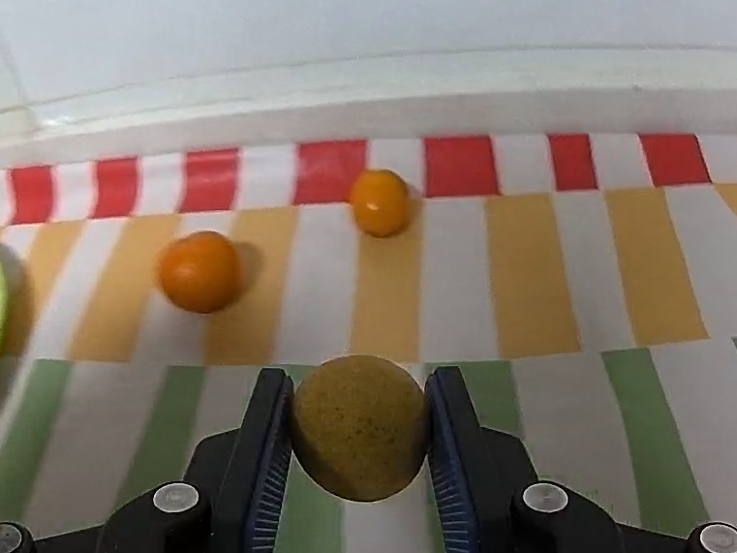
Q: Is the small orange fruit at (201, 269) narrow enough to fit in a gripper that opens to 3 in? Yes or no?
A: yes
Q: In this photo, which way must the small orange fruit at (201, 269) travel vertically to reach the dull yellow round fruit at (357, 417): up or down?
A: down
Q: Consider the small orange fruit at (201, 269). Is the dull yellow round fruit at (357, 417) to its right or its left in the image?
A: right
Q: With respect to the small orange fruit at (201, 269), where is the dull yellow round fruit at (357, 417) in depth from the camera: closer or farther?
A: closer
